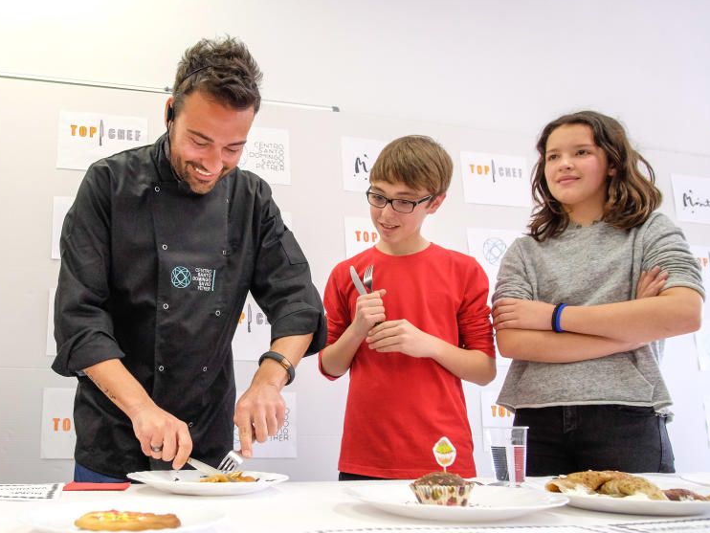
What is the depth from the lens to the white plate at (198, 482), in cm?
105.0
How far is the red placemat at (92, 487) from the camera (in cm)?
110.8
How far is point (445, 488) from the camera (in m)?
0.913
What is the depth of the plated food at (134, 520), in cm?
67.8
